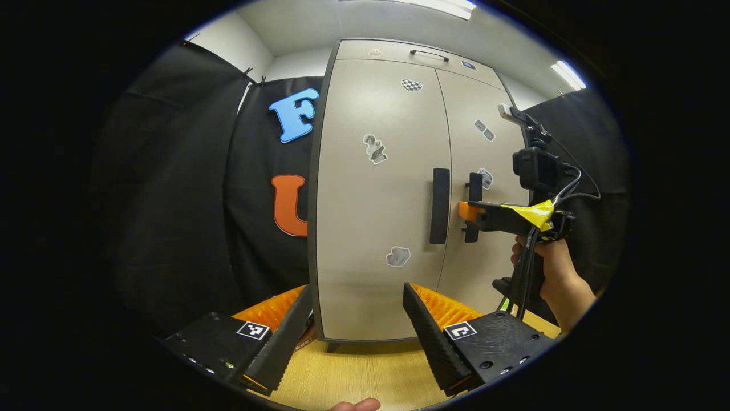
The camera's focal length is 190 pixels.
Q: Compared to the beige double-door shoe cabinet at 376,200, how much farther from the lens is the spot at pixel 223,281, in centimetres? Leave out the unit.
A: 20.3
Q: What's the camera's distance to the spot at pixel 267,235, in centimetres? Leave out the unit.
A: 64.6
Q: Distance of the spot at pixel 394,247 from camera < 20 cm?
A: no
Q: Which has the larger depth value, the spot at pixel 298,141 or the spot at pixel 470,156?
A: spot at pixel 298,141
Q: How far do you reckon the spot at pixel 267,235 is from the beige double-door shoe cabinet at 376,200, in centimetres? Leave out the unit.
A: 54.7
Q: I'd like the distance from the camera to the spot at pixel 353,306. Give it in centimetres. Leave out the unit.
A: 32.3
